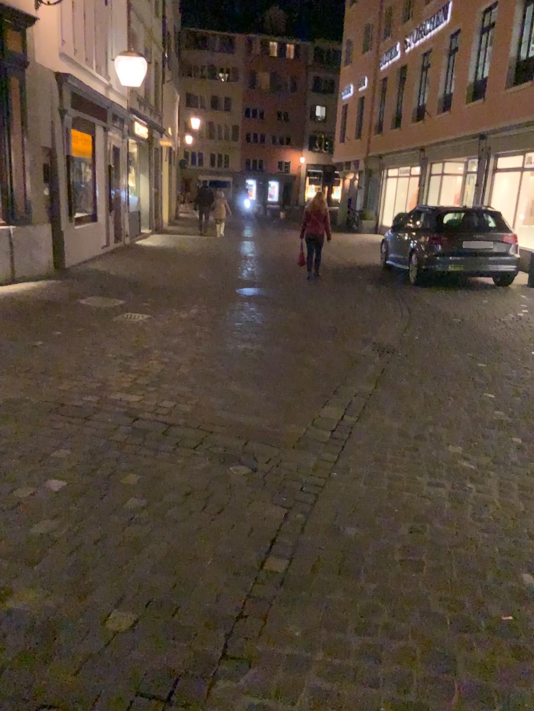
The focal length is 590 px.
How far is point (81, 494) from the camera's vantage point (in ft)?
8.87

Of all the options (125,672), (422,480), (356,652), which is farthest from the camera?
(422,480)

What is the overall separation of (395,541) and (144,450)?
1.44 m

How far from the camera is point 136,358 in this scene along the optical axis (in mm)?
4895

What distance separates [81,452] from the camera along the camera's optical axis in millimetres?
3119

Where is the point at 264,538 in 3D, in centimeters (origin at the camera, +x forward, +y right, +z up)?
(250, -1, -81)

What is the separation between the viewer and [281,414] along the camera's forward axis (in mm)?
3928

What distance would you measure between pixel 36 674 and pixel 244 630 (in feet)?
2.12

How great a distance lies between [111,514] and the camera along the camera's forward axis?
8.44 feet

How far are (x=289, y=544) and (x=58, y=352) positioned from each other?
315 cm

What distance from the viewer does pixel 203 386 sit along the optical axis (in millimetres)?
4340

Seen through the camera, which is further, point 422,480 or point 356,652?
point 422,480

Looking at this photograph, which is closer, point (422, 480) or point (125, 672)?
point (125, 672)

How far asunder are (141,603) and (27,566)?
470 millimetres

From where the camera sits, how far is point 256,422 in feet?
12.3

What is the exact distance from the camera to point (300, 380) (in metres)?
4.63

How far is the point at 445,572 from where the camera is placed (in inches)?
89.4

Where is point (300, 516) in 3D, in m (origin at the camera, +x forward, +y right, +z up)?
(2.69, 0.16, -0.77)

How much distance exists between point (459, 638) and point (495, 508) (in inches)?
37.9

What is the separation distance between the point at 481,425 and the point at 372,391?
865mm

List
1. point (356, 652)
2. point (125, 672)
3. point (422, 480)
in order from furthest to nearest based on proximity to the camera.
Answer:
point (422, 480) → point (356, 652) → point (125, 672)

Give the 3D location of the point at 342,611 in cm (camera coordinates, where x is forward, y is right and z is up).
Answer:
(206, 27, -92)
